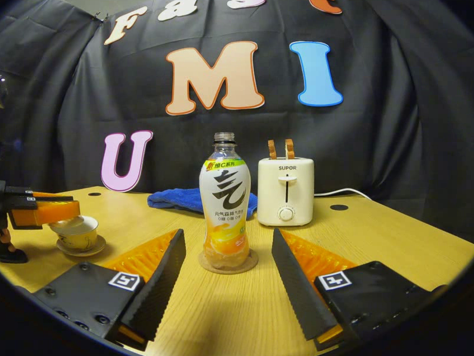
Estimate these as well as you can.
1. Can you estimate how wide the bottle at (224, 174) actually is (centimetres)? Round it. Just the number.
6
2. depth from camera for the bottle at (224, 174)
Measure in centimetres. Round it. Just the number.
21
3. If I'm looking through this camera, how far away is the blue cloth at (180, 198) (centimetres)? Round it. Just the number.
49
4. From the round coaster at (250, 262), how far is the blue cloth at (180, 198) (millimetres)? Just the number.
298
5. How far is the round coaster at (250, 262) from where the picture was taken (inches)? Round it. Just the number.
10
